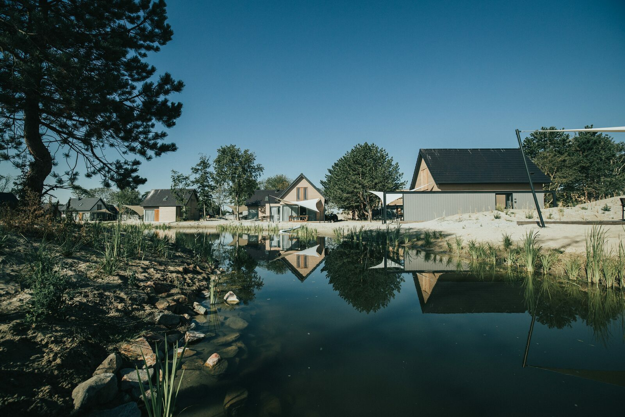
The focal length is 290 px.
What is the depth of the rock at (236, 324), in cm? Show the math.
Endpoints: (227, 319), (246, 327)
Actual size ≈ 27.2 cm
Size in pixels = sqrt((246 - 227)^2 + (327 - 319)^2) = 21 px
Depth = focal length * actual size / size in pixels = 290 * 27.2 / 21 = 375.6 cm
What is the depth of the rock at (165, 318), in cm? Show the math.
Endpoints: (153, 315), (180, 321)
Actual size ≈ 33.4 cm
Size in pixels = sqrt((180 - 153)^2 + (321 - 315)^2) = 28 px
Depth = focal length * actual size / size in pixels = 290 * 33.4 / 28 = 345.9 cm
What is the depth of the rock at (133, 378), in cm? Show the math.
Endpoints: (120, 378), (153, 377)
Actual size ≈ 26.3 cm
Size in pixels = sqrt((153 - 120)^2 + (378 - 377)^2) = 33 px
Depth = focal length * actual size / size in pixels = 290 * 26.3 / 33 = 231.1 cm
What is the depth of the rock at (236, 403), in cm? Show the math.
Endpoints: (241, 388), (226, 414)
Actual size ≈ 23.6 cm
Size in pixels = sqrt((241 - 226)^2 + (414 - 388)^2) = 30 px
Depth = focal length * actual size / size in pixels = 290 * 23.6 / 30 = 228.1 cm
